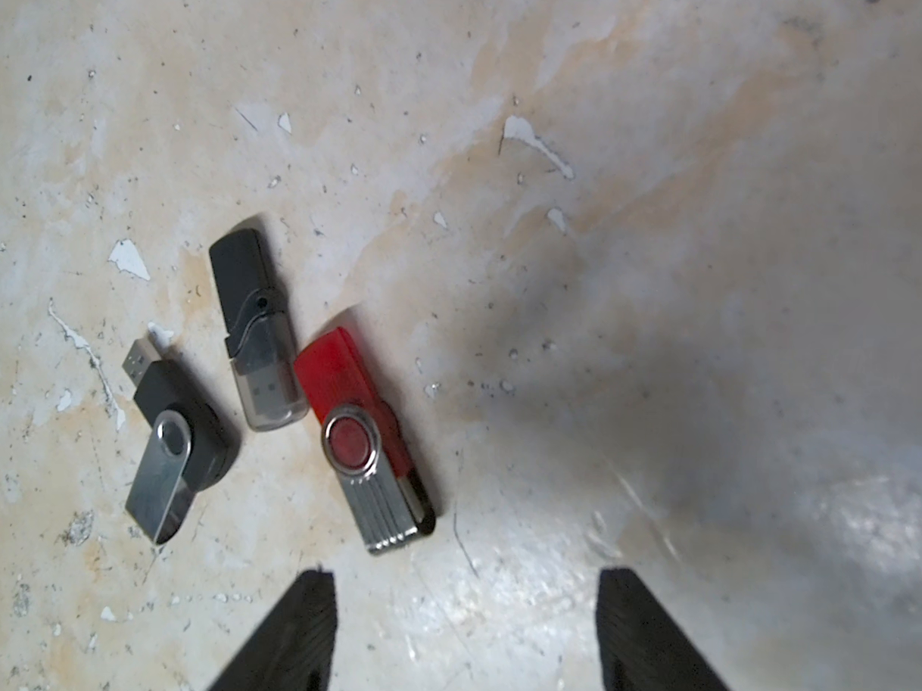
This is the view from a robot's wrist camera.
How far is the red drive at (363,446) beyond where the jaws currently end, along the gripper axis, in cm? about 4 cm
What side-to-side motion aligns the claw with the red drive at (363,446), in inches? 1 in left
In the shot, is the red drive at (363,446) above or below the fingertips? above
